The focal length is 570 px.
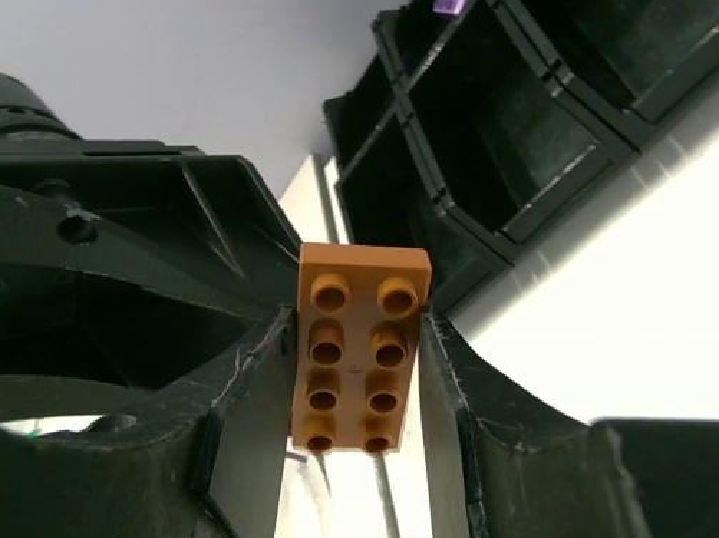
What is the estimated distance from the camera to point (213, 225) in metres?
0.168

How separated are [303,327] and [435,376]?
0.166ft

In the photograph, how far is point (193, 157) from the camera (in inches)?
7.06

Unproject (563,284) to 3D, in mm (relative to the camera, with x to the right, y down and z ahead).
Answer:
(149, 11, 409)

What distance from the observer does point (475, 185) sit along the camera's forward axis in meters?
0.443

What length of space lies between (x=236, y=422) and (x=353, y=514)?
54.2 cm

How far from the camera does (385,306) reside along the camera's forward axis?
0.446ft

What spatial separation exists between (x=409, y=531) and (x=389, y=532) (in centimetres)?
2.6

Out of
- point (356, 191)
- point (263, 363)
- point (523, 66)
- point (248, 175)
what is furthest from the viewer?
point (356, 191)

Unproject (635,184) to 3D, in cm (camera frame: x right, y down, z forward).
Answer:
(18.7, -5.7, 37.2)

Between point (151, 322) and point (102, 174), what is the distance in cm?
5.7

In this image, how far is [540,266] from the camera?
1.413ft

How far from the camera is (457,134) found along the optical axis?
1.589ft

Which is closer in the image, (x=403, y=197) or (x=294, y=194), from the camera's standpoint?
(x=403, y=197)

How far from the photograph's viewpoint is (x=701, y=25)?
343mm

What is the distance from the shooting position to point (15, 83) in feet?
0.779

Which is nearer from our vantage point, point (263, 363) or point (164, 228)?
point (263, 363)

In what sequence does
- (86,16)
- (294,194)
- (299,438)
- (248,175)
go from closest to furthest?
(299,438) → (248,175) → (86,16) → (294,194)

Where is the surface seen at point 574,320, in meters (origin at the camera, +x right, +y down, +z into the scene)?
(0.153, 0.037, 0.397)

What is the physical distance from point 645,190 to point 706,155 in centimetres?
4.3

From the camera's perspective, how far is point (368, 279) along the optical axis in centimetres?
13.6

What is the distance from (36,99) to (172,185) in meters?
0.102

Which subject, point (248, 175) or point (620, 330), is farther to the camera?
point (620, 330)
